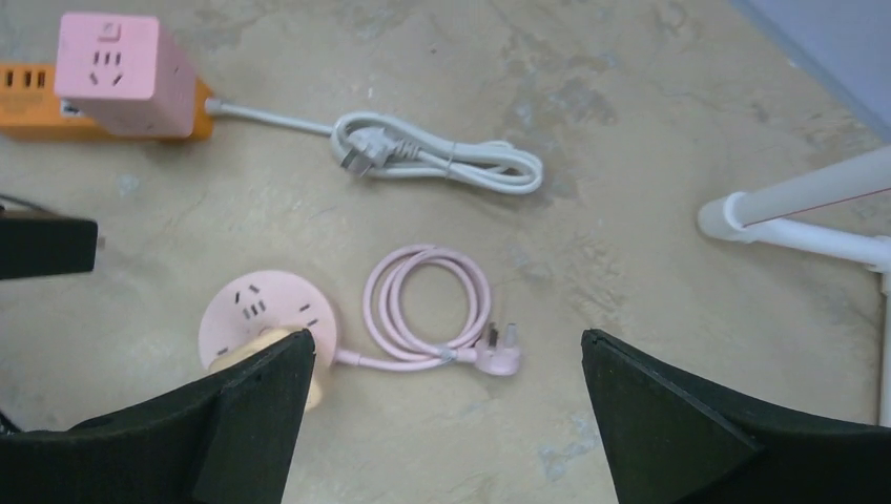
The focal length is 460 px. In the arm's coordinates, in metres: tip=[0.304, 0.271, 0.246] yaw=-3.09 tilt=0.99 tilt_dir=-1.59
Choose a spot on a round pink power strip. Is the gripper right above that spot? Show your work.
Round pink power strip: pixel (270, 299)
Where the gripper would land: (421, 339)
Offset right in the picture ≈ -0.115 m
Offset up in the picture ≈ 0.029 m
Picture right, in the arm's axes = (cos(yaw), sin(yaw)) = (cos(-3.09), sin(-3.09)) = (-0.999, -0.052)
Picture up, in the arm's axes = (-sin(yaw), cos(yaw)) = (0.052, -0.999)
Move = offset right * picture right + offset up * picture up = -0.115 * (-0.999, -0.052) + 0.029 * (0.052, -0.999) = (0.116, -0.023) m
New position = tip + move = (0.304, 0.271) + (0.116, -0.023) = (0.420, 0.248) m
Distance to move = sqrt(0.116^2 + (-0.023)^2) = 0.118 m
Lined up (within 0.02 m)? 0.118 >= 0.02, so no
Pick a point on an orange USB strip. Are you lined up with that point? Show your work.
Orange USB strip: pixel (38, 120)
Where the gripper would land: (421, 339)
Offset right in the picture ≈ -0.290 m
Offset up in the picture ≈ 0.161 m
Picture right, in the arm's axes = (cos(yaw), sin(yaw)) = (cos(-3.09), sin(-3.09)) = (-0.999, -0.052)
Picture up, in the arm's axes = (-sin(yaw), cos(yaw)) = (0.052, -0.999)
Move = offset right * picture right + offset up * picture up = -0.290 * (-0.999, -0.052) + 0.161 * (0.052, -0.999) = (0.298, -0.146) m
New position = tip + move = (0.304, 0.271) + (0.298, -0.146) = (0.602, 0.125) m
Distance to move = sqrt(0.298^2 + (-0.146)^2) = 0.332 m
Lined up (within 0.02 m)? 0.332 >= 0.02, so no
